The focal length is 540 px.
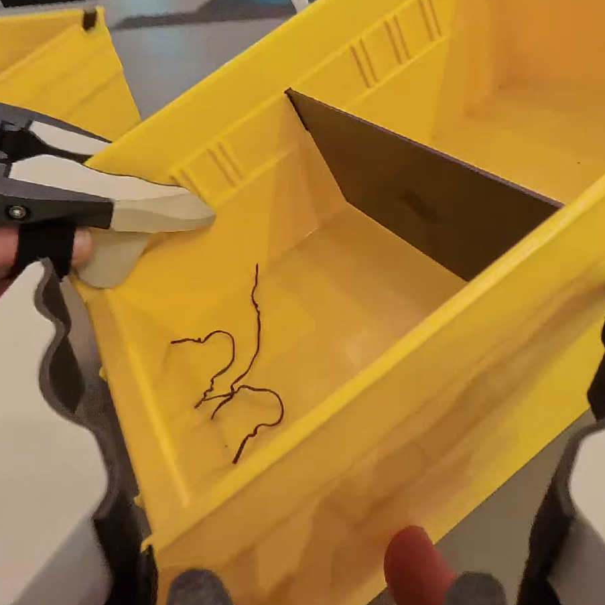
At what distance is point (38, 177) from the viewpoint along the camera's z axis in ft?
0.77

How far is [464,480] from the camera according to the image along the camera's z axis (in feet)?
0.50

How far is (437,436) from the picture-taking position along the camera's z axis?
0.13m

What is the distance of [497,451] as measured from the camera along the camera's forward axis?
0.15 meters

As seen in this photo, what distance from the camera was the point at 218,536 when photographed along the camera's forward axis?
0.371 ft

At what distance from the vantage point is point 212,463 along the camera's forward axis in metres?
0.20

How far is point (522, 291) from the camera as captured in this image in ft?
0.38

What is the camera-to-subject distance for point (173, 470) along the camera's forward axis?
166 mm
